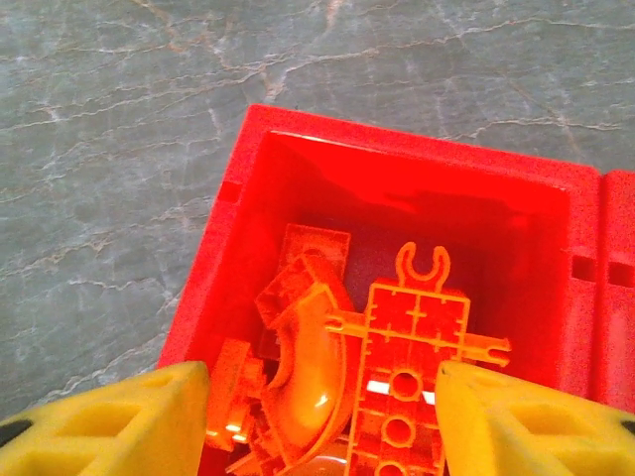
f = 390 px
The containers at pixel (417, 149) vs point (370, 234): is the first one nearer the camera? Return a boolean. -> true
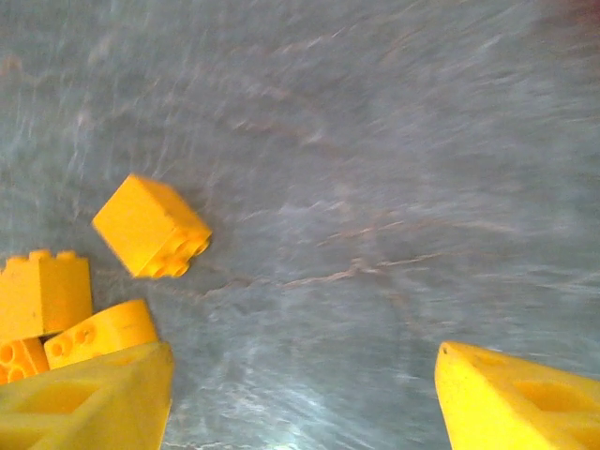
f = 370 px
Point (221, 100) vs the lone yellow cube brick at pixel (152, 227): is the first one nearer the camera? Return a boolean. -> false
